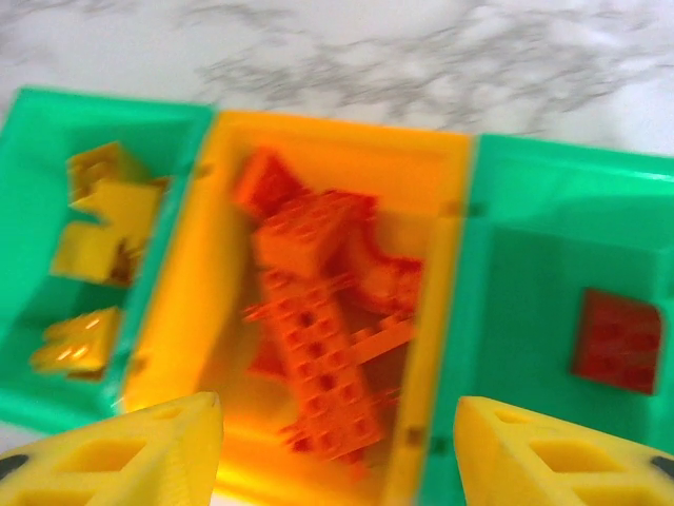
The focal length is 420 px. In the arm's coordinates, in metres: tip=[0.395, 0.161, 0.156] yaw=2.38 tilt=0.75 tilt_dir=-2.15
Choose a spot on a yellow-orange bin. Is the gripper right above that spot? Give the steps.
Yellow-orange bin: at (197, 345)
Where the gripper would land: (378, 402)
Gap right in the picture ≈ -0.085 m
Gap up in the picture ≈ 0.025 m
Picture right, in the arm's axes = (cos(yaw), sin(yaw)) = (cos(2.38), sin(2.38)) = (-0.724, 0.690)
Picture up, in the arm's axes = (-sin(yaw), cos(yaw)) = (-0.690, -0.724)
Move = gap right × picture right + gap up × picture up = -0.085 × (-0.724, 0.690) + 0.025 × (-0.690, -0.724) = (0.044, -0.077) m
New position = tip + move = (0.395, 0.161) + (0.044, -0.077) = (0.439, 0.084) m
Length of the move = √(0.044² + (-0.077)²) = 0.089 m
Lined up (within 0.02 m)? 0.089 ≥ 0.02, so no
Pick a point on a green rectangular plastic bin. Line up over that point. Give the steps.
Green rectangular plastic bin: at (50, 125)
Where the gripper would land: (378, 402)
Gap right in the picture ≈ -0.175 m
Gap up in the picture ≈ 0.143 m
Picture right, in the arm's axes = (cos(yaw), sin(yaw)) = (cos(2.38), sin(2.38)) = (-0.724, 0.690)
Picture up, in the arm's axes = (-sin(yaw), cos(yaw)) = (-0.690, -0.724)
Move = gap right × picture right + gap up × picture up = -0.175 × (-0.724, 0.690) + 0.143 × (-0.690, -0.724) = (0.028, -0.224) m
New position = tip + move = (0.395, 0.161) + (0.028, -0.224) = (0.423, -0.063) m
Length of the move = √(0.028² + (-0.224)²) = 0.226 m
Lined up to begin with (within 0.02 m)? 0.226 ≥ 0.02, so no
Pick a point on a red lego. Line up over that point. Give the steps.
Red lego: at (621, 329)
Where the gripper would land: (378, 402)
Gap right in the picture ≈ 0.117 m
Gap up in the picture ≈ 0.033 m
Picture right, in the arm's axes = (cos(yaw), sin(yaw)) = (cos(2.38), sin(2.38)) = (-0.724, 0.690)
Picture up, in the arm's axes = (-sin(yaw), cos(yaw)) = (-0.690, -0.724)
Move = gap right × picture right + gap up × picture up = 0.117 × (-0.724, 0.690) + 0.033 × (-0.690, -0.724) = (-0.107, 0.057) m
New position = tip + move = (0.395, 0.161) + (-0.107, 0.057) = (0.288, 0.218) m
Length of the move = √((-0.107)² + 0.057²) = 0.121 m
Lined up to begin with (within 0.02 m)? 0.121 ≥ 0.02, so no
